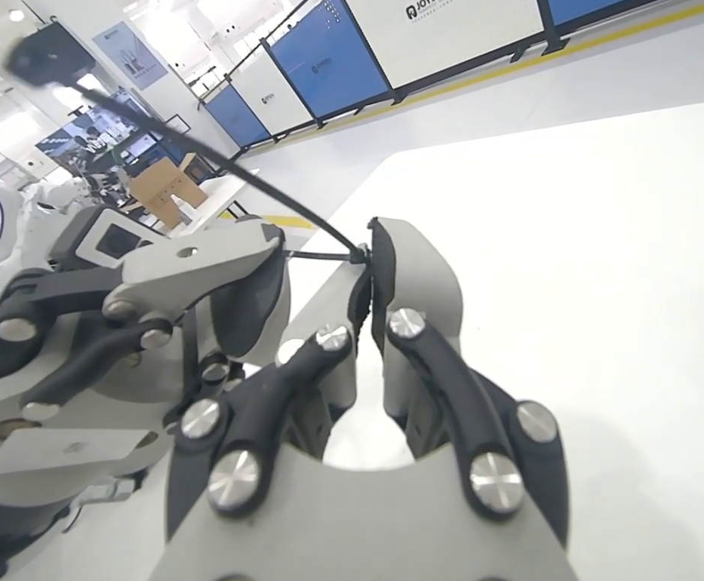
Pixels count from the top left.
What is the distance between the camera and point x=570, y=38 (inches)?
67.8
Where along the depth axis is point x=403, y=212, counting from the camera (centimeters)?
48.5
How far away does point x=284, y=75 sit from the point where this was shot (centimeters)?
337.5
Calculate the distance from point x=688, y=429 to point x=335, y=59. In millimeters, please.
3489
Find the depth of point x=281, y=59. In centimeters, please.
323.9
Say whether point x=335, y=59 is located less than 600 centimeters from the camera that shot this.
yes
